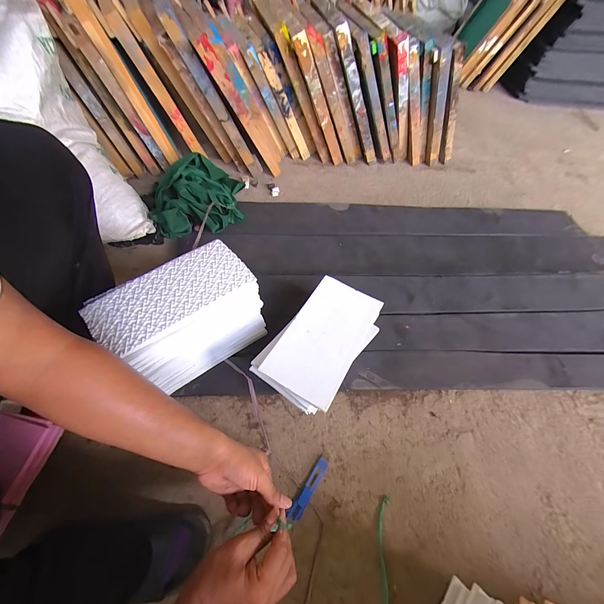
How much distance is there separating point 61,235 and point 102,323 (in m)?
0.15

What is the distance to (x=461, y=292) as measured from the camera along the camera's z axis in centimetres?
85.5

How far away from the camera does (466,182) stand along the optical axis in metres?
1.17

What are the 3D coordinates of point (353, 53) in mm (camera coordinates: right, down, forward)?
(159, -762, 847)

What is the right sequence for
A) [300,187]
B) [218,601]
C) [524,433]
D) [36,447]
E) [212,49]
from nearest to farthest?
[218,601]
[36,447]
[524,433]
[212,49]
[300,187]

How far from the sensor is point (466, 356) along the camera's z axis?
743 mm

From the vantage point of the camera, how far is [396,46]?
827mm

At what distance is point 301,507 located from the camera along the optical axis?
544mm

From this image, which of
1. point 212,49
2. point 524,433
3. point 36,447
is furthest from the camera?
point 212,49

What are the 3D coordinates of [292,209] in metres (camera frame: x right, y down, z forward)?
(-0.033, -0.326, 0.967)

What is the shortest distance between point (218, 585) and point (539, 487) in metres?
0.68

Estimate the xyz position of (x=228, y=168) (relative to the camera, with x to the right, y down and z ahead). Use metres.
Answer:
(-0.285, -0.520, 1.076)

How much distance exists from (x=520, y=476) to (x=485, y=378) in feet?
0.71

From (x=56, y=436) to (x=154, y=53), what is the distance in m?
0.96

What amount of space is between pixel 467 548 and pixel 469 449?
0.598 feet

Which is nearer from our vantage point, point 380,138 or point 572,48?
point 380,138

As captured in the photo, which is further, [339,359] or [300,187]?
[300,187]

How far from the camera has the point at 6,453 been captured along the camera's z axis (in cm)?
46.3

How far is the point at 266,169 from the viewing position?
1030 mm

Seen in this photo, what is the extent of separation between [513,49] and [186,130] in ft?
5.68

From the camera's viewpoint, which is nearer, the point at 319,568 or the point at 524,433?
the point at 319,568

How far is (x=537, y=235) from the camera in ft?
3.30

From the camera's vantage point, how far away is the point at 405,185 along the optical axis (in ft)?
3.71
